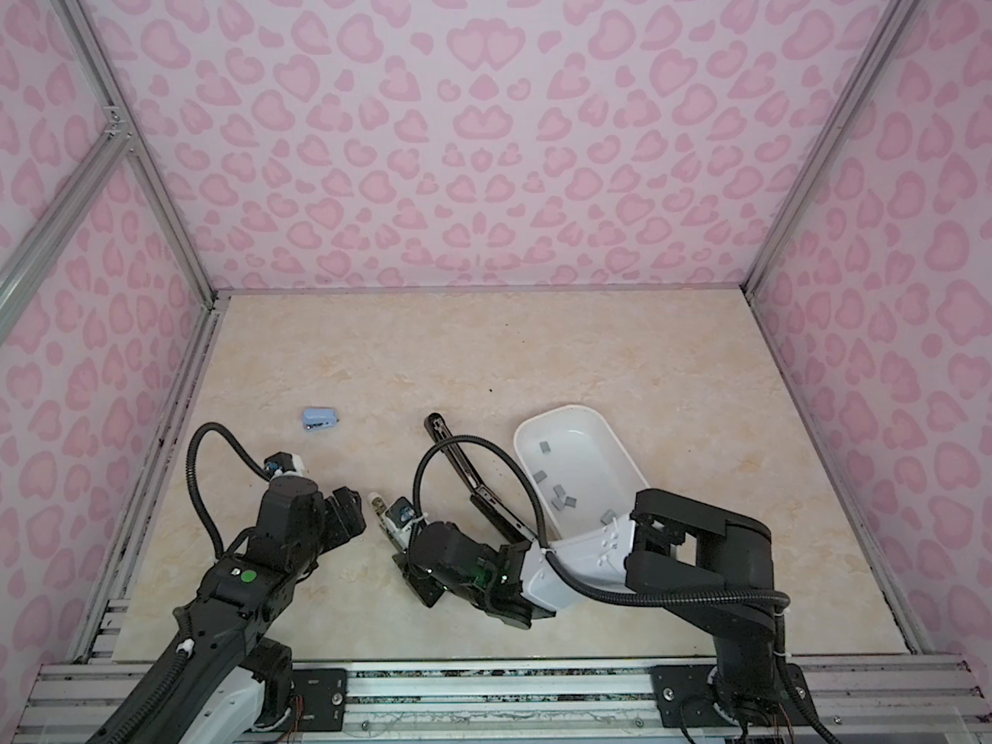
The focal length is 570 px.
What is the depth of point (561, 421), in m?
0.95
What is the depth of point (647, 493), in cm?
52.9
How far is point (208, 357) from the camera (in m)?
1.14
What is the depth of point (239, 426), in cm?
103.1
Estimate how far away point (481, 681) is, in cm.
77.4
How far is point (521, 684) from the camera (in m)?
0.77
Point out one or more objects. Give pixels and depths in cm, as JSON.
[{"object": "blue small stapler", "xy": [314, 419], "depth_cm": 100.4}, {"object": "aluminium base rail", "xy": [385, 698], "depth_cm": 75.9}]
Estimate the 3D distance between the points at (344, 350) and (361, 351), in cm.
3.4
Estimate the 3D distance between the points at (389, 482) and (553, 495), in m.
0.28
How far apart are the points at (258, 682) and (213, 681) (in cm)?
11.8
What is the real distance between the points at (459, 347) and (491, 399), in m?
0.13
